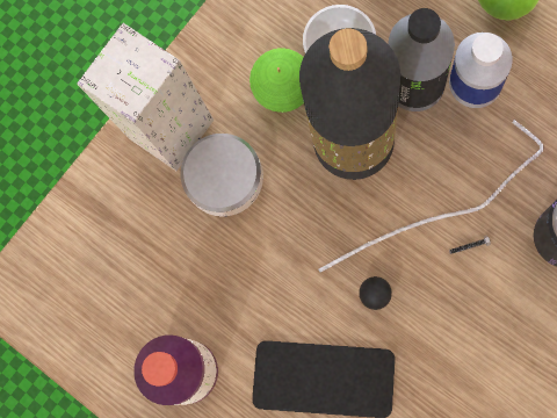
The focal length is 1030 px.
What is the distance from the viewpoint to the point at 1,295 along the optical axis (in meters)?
1.118

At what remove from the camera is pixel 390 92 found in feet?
2.858

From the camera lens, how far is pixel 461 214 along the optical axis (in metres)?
1.087

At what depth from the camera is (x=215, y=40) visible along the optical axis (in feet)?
3.766

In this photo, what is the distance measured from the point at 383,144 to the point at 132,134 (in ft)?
0.829

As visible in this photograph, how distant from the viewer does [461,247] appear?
3.536 feet

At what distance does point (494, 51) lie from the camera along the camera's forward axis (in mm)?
997

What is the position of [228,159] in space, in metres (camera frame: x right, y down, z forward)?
(-0.053, -0.052, 1.087)

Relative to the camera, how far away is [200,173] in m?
1.086

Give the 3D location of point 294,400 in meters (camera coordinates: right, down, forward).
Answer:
(0.016, 0.195, 1.064)

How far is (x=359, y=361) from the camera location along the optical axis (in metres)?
1.065

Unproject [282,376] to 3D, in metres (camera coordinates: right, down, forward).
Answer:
(0.004, 0.172, 1.069)

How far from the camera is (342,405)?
1.059m
